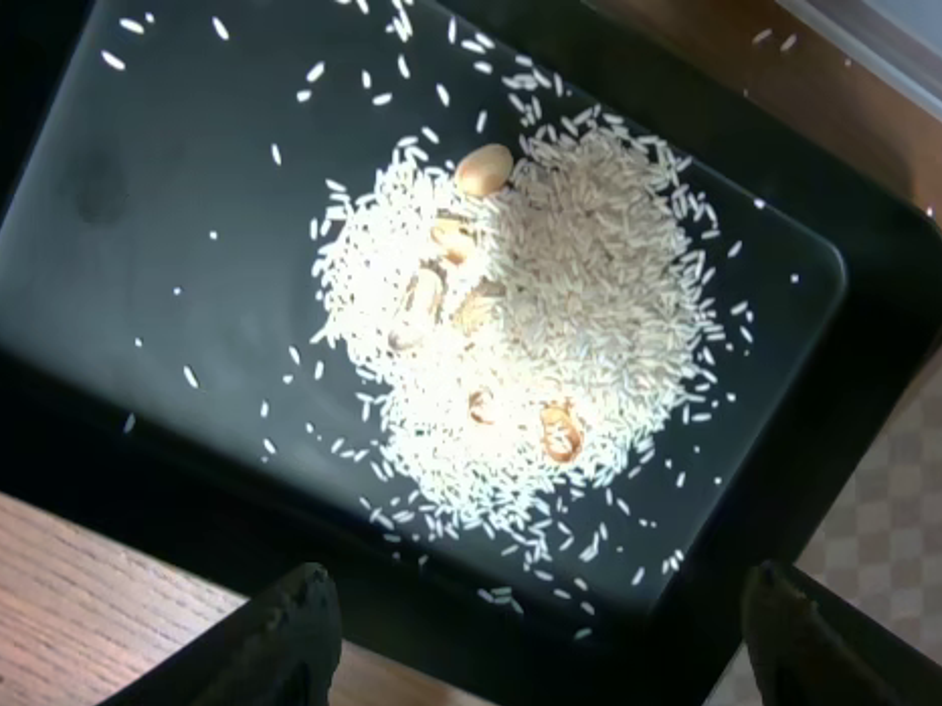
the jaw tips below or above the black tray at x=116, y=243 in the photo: below
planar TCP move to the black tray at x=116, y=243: 130 mm to the left, 17 mm up
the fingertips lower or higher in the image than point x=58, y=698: higher
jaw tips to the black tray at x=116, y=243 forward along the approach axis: 127 mm
